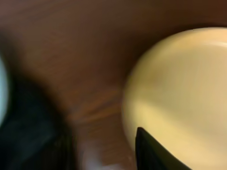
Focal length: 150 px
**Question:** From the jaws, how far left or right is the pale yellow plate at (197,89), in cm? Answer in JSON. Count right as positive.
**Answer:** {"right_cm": 12.1}

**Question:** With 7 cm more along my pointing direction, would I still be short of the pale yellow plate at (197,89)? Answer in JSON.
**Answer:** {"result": true}

